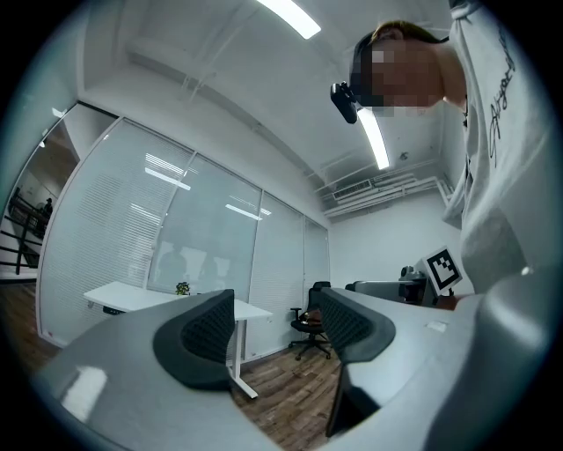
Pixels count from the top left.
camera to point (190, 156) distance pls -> ~128.8 cm.
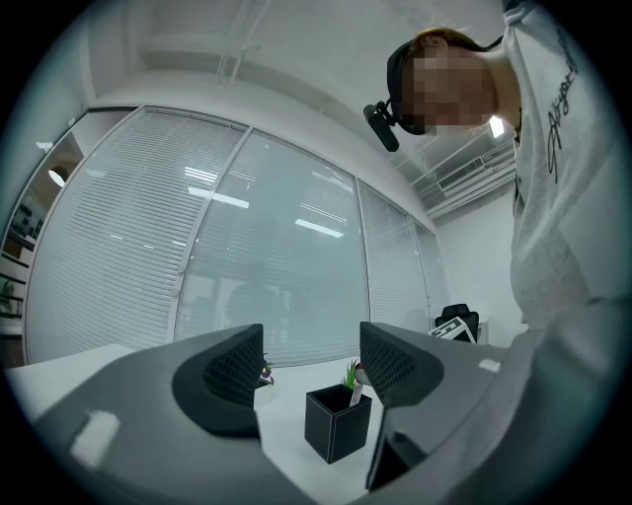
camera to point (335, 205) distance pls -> ~111.7 cm.
